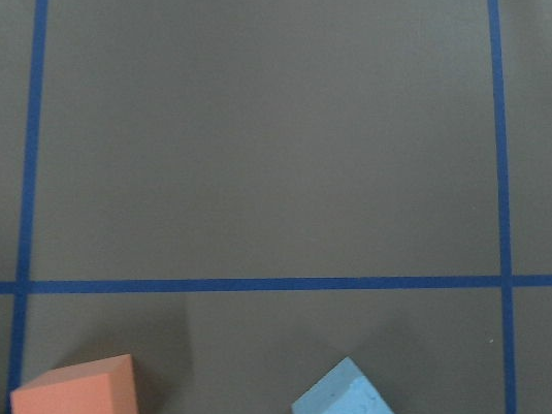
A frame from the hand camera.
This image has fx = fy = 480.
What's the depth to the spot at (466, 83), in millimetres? 423 mm.
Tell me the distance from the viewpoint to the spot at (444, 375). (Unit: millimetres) 400 mm.
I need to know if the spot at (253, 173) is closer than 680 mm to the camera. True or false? True.
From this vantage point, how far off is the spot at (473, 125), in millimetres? 420 mm.
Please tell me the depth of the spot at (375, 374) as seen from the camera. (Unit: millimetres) 396 mm.
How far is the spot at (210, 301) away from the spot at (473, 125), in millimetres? 274 mm.
